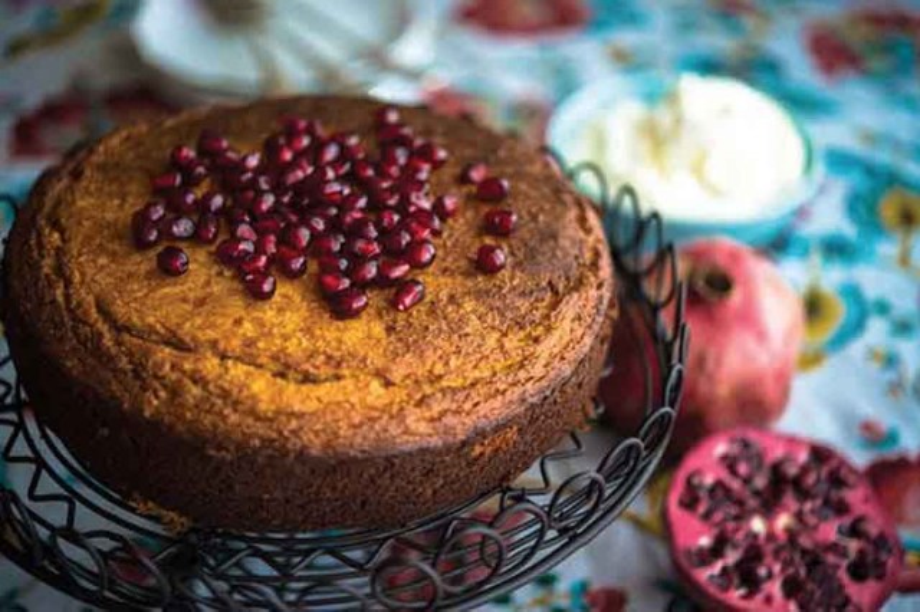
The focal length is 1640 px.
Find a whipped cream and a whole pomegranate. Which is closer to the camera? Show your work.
Whipped cream: pixel (699, 150), depth ≈ 75.6 cm
Whole pomegranate: pixel (719, 345), depth ≈ 66.5 cm
Compare the depths: 66.5 < 75.6
Closer: whole pomegranate
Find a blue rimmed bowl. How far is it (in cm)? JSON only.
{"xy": [673, 226], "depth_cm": 73.0}
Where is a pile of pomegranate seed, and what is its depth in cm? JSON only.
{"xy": [315, 210], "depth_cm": 60.1}
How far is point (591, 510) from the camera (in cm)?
57.2
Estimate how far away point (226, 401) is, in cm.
54.9
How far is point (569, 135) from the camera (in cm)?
77.7
